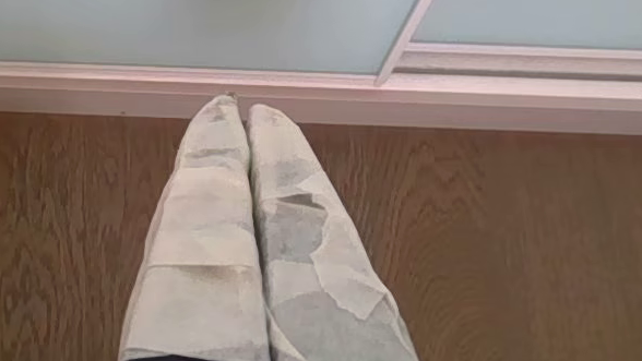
3D dist point column 30, row 252 to point column 622, row 237:
672 millimetres
point column 622, row 237 camera distance:
892 millimetres
point column 542, row 163 distance from lens:
897 millimetres
